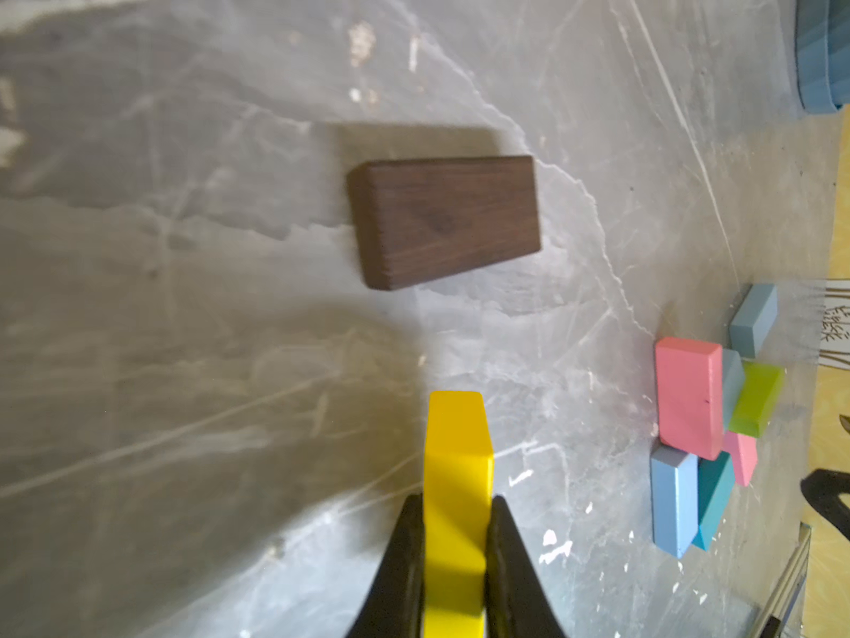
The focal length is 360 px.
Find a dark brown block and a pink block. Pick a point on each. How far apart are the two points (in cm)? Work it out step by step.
Dark brown block: pixel (443, 216), depth ~ 9.7 cm
Pink block: pixel (690, 404), depth ~ 20.0 cm
Offset in the image plane ~ 15.4 cm
Depth offset = 20.0 - 9.7 = 10.3 cm
Distance = sqrt(offset in the image plane**2 + depth offset**2) = sqrt(15.4**2 + 10.3**2) = 18.5 cm
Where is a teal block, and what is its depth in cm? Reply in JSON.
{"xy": [715, 471], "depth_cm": 25.6}
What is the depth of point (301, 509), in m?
0.095
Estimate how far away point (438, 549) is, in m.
0.075
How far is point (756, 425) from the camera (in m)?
0.245
